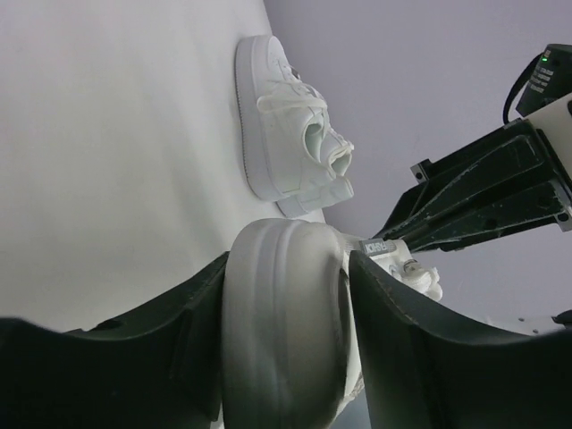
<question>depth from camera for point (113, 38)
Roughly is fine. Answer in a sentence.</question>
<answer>The distance from the camera to point (113, 38) comes out to 313mm.</answer>
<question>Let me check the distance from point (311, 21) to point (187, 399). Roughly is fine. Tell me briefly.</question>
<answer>A string stretched from point (311, 21) to point (187, 399) would measure 791mm.</answer>
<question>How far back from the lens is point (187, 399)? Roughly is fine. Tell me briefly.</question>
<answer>Point (187, 399) has a depth from the camera of 79mm.</answer>
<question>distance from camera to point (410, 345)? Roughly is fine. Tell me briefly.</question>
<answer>The depth at point (410, 345) is 68mm.</answer>
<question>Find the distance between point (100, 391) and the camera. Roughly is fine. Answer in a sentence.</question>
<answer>Seen from the camera, point (100, 391) lies at a depth of 51mm.</answer>
